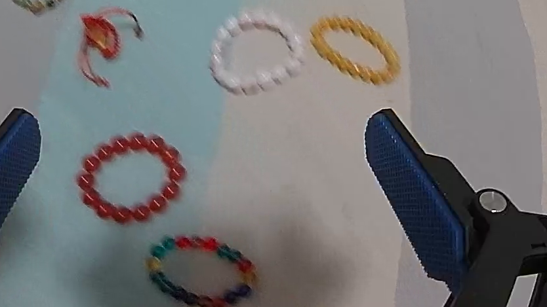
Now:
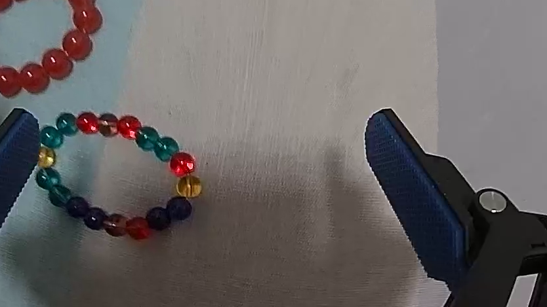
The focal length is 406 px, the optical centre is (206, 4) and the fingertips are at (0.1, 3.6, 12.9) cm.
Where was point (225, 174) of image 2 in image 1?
[276, 272]
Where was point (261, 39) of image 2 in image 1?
[296, 189]
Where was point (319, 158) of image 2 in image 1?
[338, 260]
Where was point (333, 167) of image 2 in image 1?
[348, 266]
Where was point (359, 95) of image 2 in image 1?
[357, 219]
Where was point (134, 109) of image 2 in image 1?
[213, 233]
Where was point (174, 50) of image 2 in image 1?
[238, 196]
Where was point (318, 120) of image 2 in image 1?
[335, 237]
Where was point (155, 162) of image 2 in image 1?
[229, 265]
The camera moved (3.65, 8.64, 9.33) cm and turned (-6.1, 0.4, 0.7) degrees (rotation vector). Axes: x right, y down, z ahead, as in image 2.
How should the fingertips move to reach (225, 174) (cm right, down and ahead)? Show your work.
Match in image 1: (276, 272)
Lens distortion: too large to triangulate
Estimated depth ≈ 15.7 cm
Right of the camera ≈ 0.8 cm
Down from the camera ≈ 7.1 cm
From the fingertips = (right, down, depth) − fingertips = (0.8, 7.1, 15.7) − (0.1, 3.6, 12.9) = (0.7, 3.5, 2.8) cm
Between the fingers? no
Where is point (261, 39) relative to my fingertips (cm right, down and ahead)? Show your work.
Match in image 1: (296, 189)
Lens distortion: too large to triangulate
Estimated depth ≈ 18.3 cm
Right of the camera = (x − centre x) × depth / focal length = (261 − 206) × 18.3 / 406 = 2.5 cm
Down from the camera = (y − centre y) × depth / focal length = (39 − 4) × 18.3 / 406 = 1.6 cm
From the fingertips = (right, down, depth) − fingertips = (2.5, 1.6, 18.3) − (0.1, 3.6, 12.9) = (2.4, -2.0, 5.4) cm
Between the fingers? no
